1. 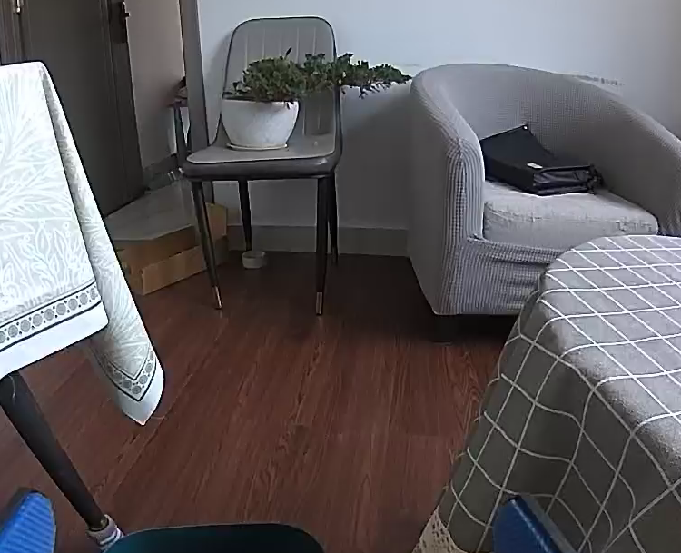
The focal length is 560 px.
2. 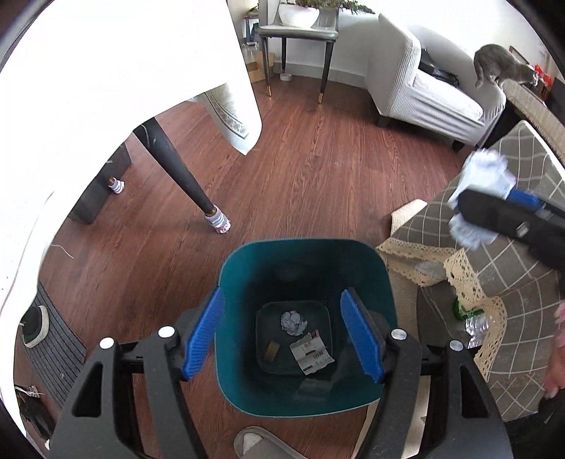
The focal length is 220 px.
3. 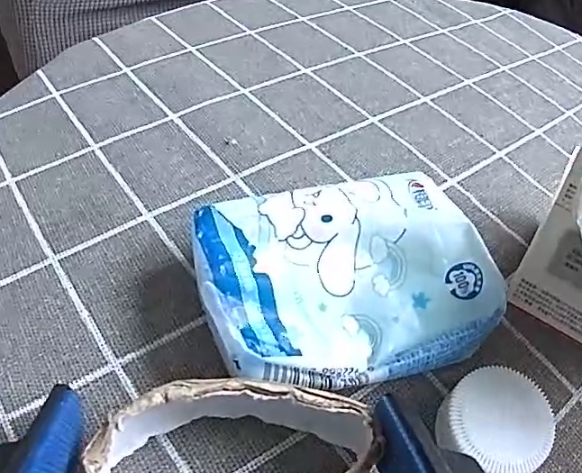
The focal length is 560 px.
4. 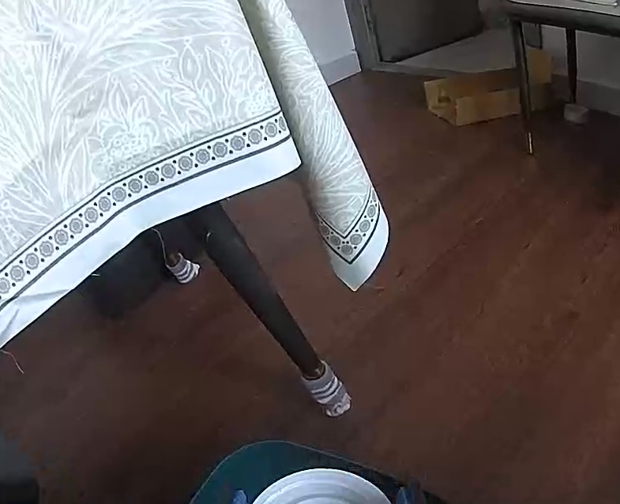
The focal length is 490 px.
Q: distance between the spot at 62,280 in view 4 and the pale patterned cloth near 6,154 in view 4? approx 10 cm
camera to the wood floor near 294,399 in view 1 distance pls It's about 117 cm away.
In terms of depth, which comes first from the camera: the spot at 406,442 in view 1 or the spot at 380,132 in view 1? It's the spot at 406,442 in view 1.
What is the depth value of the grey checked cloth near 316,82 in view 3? Looks like 23 cm.
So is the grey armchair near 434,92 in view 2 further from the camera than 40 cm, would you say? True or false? true
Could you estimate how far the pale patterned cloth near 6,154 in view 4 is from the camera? The pale patterned cloth near 6,154 in view 4 sits about 28 cm away.
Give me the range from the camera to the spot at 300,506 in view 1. Looks like 88 cm.
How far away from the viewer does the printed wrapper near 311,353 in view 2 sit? I'd say 43 cm.
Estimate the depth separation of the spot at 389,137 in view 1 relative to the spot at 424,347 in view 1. The spot at 389,137 in view 1 is 42 cm farther back.
